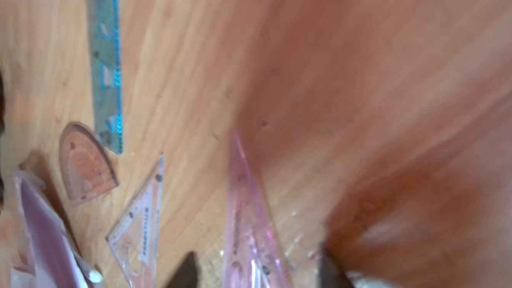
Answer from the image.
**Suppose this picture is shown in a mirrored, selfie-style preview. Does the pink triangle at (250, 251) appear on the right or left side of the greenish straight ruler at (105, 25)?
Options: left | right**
left

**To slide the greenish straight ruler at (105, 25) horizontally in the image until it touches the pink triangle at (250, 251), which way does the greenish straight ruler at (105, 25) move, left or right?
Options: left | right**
right

